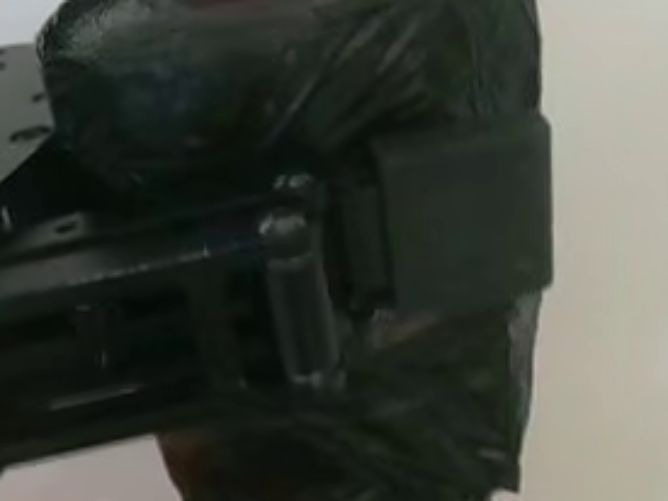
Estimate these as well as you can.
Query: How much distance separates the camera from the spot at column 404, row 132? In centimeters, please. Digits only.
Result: 11.5
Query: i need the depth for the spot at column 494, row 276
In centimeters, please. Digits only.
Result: 10.5
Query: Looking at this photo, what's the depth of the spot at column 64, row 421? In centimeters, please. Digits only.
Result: 10.1
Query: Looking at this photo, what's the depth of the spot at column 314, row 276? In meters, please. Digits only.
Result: 0.101
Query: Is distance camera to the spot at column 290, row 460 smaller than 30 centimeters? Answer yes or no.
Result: yes
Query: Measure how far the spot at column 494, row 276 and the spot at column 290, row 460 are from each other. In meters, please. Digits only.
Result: 0.035
